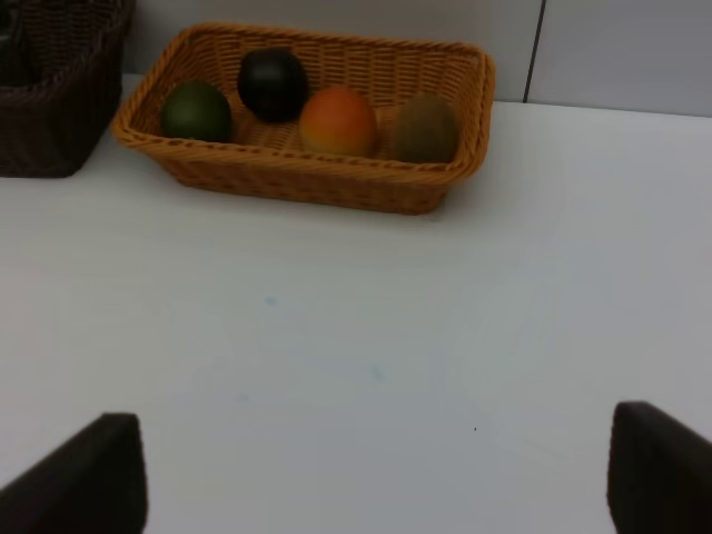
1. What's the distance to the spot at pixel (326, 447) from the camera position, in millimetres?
I'd say 411 millimetres.
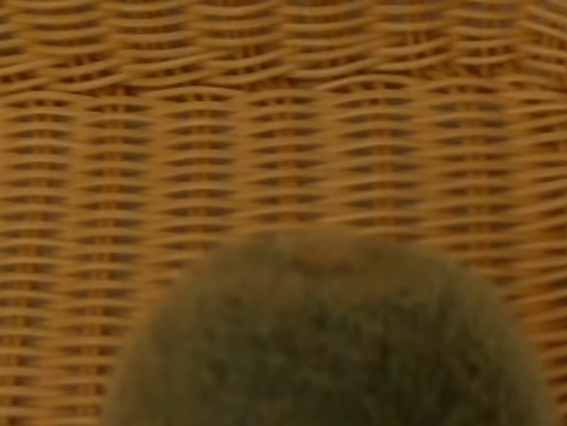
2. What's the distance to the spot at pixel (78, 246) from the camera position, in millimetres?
I'd say 286 millimetres.
